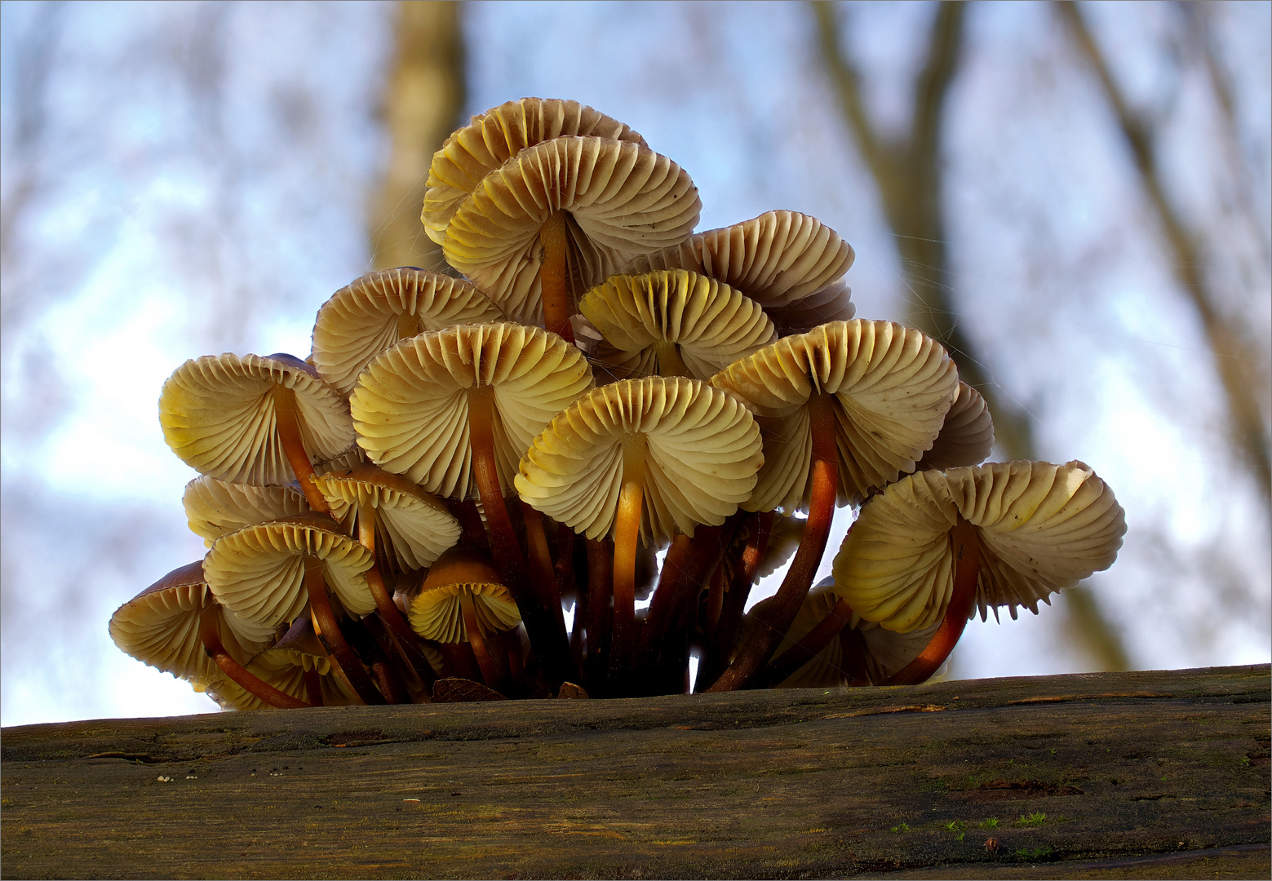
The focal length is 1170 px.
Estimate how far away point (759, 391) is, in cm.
17.5
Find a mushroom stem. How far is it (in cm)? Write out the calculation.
Location: (803, 553)
Opposite edges: (742, 685), (831, 393)
Size in pixels = sqrt((831 - 742)^2 + (685 - 393)^2) = 305 px
Actual size: about 4.9 cm
Depth = focal length * actual size / size in pixels = 1170 * 4.9 / 305 = 18.8 cm
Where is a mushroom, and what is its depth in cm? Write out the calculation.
Location: (833, 435)
Opposite edges: (721, 689), (882, 323)
Size in pixels = sqrt((882 - 721)^2 + (689 - 323)^2) = 400 px
Actual size: about 6.3 cm
Depth = focal length * actual size / size in pixels = 1170 * 6.3 / 400 = 18.4 cm
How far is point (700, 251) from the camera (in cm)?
18.8
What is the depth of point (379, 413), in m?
0.178
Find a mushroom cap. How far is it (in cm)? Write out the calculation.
Location: (1009, 533)
Opposite edges: (833, 571), (1121, 507)
Size in pixels = sqrt((1121 - 833)^2 + (571 - 507)^2) = 295 px
Actual size: about 4.6 cm
Depth = focal length * actual size / size in pixels = 1170 * 4.6 / 295 = 18.2 cm
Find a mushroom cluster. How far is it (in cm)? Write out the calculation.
Location: (591, 457)
Opposite edges: (187, 487), (1080, 464)
Size in pixels = sqrt((1080 - 187)^2 + (487 - 464)^2) = 893 px
Actual size: about 14.5 cm
Depth = focal length * actual size / size in pixels = 1170 * 14.5 / 893 = 19.0 cm
